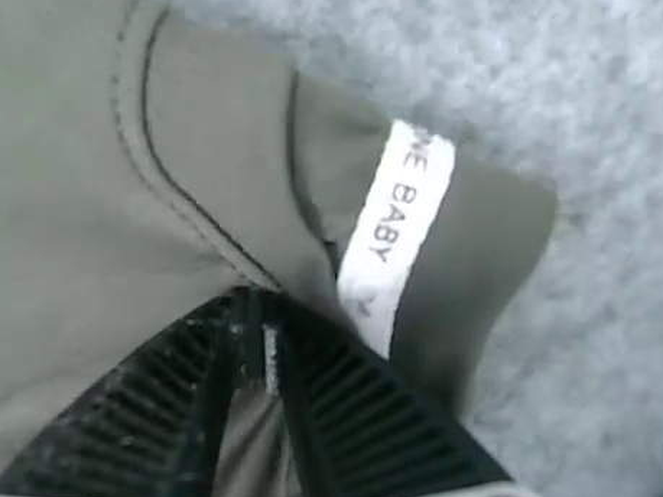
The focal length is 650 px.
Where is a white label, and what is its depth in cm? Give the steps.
Pixel: (393, 234)
Edges: (356, 226), (419, 248)
Size in the image = sqrt((419 - 356)^2 + (248 - 226)^2) = 67 px
Actual size: about 1.2 cm
Distance = focal length * actual size / size in the image = 650 * 1.2 / 67 = 11.6 cm
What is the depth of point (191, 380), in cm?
10.4
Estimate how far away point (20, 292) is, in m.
0.117
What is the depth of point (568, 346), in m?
0.125
